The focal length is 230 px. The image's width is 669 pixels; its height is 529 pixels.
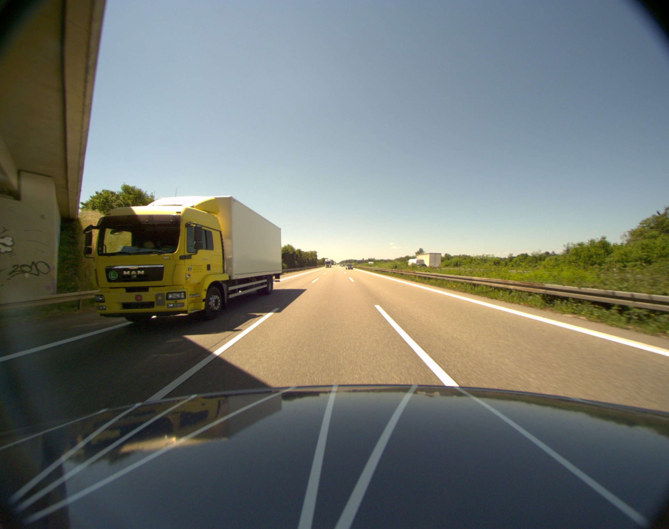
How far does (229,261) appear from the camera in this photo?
818 centimetres

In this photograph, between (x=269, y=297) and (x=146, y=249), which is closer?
(x=146, y=249)

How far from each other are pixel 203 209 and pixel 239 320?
3.61m

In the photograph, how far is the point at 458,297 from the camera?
10.3 meters

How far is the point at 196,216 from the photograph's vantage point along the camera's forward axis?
6.60 metres

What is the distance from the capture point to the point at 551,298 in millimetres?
6943

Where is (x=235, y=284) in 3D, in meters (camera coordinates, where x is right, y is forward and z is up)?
(-3.66, 8.57, -0.63)

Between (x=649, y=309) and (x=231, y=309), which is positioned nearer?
(x=649, y=309)

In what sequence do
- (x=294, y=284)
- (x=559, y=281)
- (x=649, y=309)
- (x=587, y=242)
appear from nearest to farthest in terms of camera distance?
(x=649, y=309)
(x=559, y=281)
(x=294, y=284)
(x=587, y=242)

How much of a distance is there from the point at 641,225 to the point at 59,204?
292ft

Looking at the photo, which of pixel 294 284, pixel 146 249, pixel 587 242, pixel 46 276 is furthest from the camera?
pixel 587 242

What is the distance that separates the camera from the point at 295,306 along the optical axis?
371 inches

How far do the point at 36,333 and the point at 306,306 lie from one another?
7.76m

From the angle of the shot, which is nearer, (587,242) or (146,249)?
(146,249)

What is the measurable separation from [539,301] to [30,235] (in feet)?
65.3

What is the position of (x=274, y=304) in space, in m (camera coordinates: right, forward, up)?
(-2.60, 9.91, -1.59)

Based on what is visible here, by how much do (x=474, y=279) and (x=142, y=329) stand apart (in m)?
12.8

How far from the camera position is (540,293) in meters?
7.35

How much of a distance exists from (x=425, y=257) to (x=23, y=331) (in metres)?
54.4

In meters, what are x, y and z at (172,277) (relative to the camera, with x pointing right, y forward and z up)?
(-3.99, 5.75, -0.26)

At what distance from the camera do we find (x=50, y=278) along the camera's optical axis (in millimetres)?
10864

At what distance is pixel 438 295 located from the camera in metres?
11.2

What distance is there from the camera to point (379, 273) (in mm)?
33664
